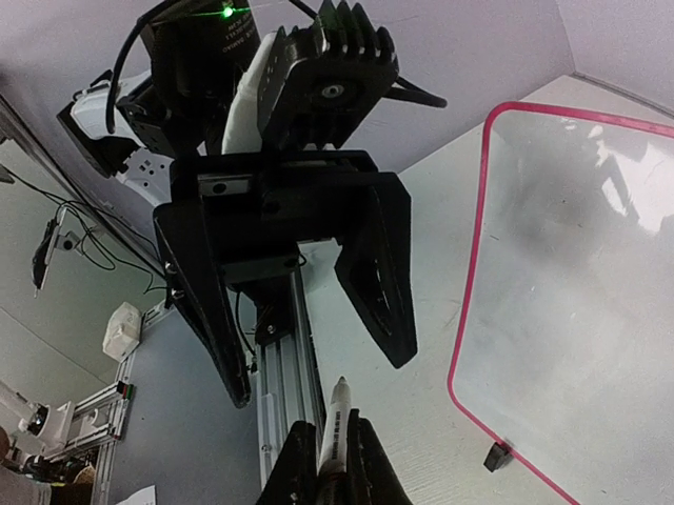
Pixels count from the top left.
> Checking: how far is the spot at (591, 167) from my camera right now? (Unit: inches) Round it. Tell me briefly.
Depth: 7 inches.
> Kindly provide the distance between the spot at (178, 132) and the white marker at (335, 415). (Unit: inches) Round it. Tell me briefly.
Close to 9 inches.
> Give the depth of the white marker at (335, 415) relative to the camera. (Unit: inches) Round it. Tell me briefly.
4 inches from the camera.
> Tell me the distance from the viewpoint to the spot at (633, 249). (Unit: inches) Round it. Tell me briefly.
Somewhere near 6 inches.
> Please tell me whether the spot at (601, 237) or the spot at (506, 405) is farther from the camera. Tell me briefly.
The spot at (506, 405), by depth.
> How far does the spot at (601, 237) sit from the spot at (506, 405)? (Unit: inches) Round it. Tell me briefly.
Somewhere around 7 inches.
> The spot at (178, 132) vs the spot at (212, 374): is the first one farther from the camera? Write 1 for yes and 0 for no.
0
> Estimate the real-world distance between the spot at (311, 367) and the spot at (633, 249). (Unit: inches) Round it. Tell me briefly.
Just about 17 inches.
